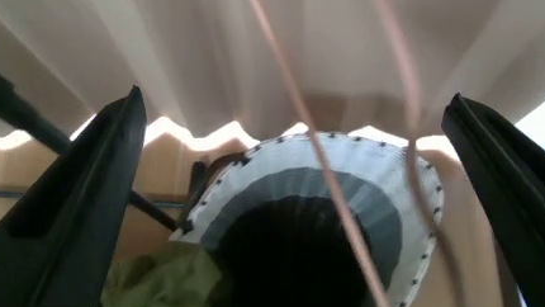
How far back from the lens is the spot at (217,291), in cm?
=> 61.1 cm, roughly.
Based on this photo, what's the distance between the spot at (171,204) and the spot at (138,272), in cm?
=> ~42.4 cm
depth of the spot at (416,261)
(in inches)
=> I'd estimate 25.8 in.
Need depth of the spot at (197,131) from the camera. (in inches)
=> It's roughly 40.7 in from the lens.
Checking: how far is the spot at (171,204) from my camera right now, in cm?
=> I'd say 98.1 cm.
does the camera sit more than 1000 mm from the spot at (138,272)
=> no
